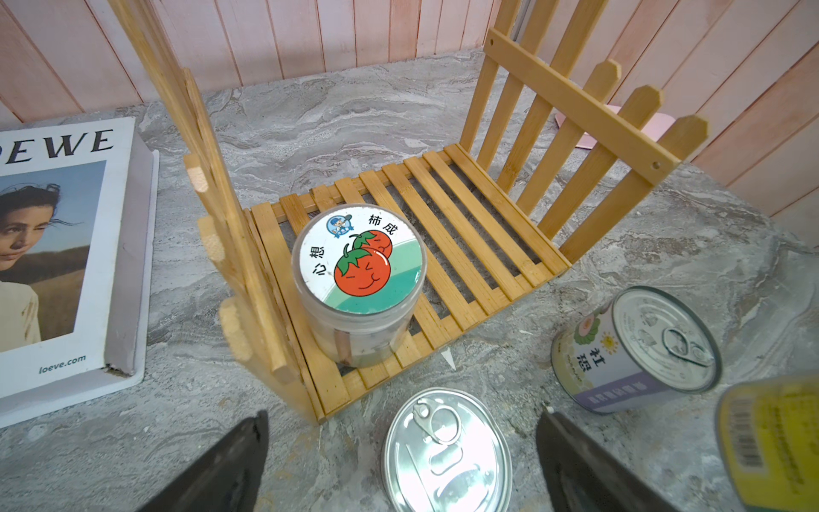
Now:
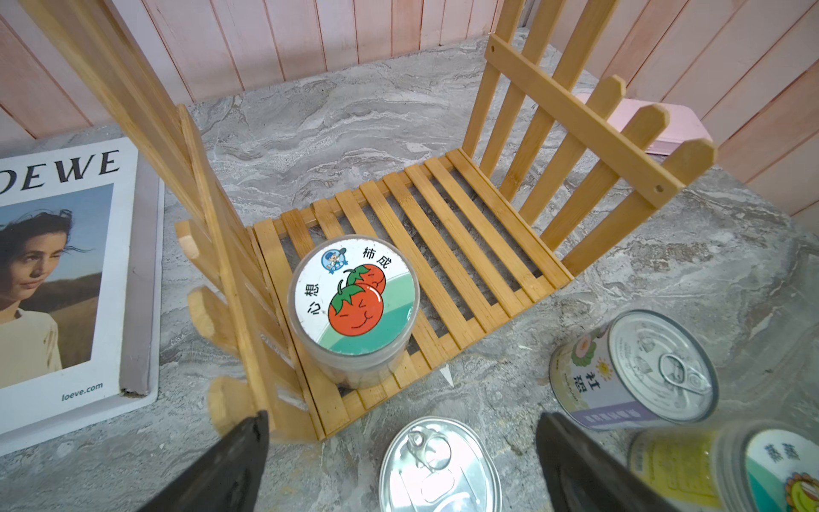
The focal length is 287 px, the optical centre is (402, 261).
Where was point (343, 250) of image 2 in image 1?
[349, 216]
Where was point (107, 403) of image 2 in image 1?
[88, 382]
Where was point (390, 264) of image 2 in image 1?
[396, 231]
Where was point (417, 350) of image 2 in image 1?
[419, 330]
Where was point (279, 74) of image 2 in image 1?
[278, 72]
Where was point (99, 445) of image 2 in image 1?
[76, 428]
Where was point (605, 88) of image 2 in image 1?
[601, 72]
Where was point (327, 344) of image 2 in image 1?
[334, 303]
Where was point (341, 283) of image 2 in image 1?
[346, 247]
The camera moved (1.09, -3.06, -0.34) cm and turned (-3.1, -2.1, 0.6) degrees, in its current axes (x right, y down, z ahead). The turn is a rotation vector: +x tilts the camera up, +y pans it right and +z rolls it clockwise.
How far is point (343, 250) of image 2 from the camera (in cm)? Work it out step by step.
Same point in image 1: (349, 216)
Lens distortion: small
With the camera's turn undone = (349, 216) rotated by (3.1, 2.1, -0.6) degrees = (359, 201)
Disparity in y = 201 - 250 = -49 px
Pixels from centre = 201 - 261 = -60 px
Depth = (focal length × move down - pixels from centre × move ahead) / disparity = (287 × (-3.06) - (-60) × (-0.34)) / (-49) = (-878.22 - 20.4) / (-49) = -898.62 / (-49) = 18.3 cm
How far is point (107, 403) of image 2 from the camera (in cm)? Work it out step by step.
Same point in image 1: (88, 382)
Lens distortion: small, but non-square pixels can throw off triangulation
Depth ≈ 20.7 cm
